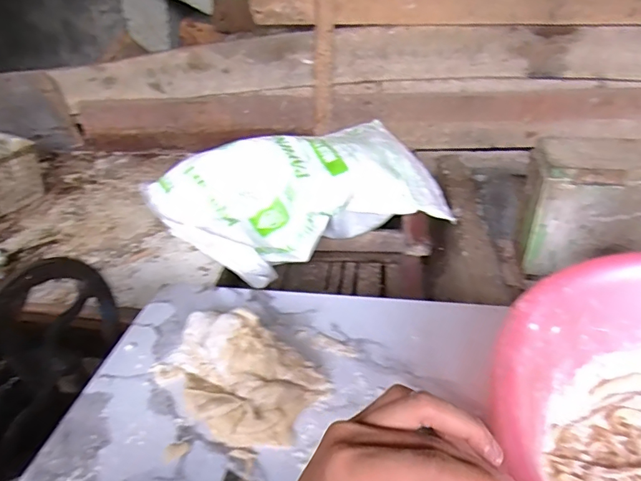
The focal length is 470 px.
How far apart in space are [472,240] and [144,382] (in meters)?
0.84

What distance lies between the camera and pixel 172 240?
1.19 metres

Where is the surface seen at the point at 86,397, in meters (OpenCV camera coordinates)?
(-0.263, 0.177, 0.534)

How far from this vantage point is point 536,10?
54.48 inches

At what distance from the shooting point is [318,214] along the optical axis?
106.2 cm

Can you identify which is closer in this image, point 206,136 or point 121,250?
point 121,250

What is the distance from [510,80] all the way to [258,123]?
0.84m

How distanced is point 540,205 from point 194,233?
69.2cm

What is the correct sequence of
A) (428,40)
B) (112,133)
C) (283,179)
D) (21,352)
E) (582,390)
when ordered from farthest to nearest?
(112,133) → (428,40) → (283,179) → (21,352) → (582,390)

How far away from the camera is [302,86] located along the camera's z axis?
5.107 ft

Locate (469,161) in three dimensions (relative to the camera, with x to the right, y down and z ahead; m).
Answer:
(0.499, -0.267, 1.586)

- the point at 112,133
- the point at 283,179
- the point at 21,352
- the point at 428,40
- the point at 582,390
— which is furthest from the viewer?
the point at 112,133

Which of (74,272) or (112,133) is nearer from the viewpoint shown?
(74,272)

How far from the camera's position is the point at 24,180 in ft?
4.40

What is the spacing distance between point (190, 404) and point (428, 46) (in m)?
1.34

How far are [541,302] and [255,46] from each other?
50.80 inches

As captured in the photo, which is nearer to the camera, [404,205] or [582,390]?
[582,390]

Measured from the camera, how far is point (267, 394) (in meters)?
0.47

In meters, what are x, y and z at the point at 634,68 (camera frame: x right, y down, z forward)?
(0.999, -0.547, 1.506)

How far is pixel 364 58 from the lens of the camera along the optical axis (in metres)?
1.50

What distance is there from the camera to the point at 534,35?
143.7cm

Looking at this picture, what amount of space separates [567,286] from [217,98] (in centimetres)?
139.1

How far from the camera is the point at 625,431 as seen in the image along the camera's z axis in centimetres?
44.7
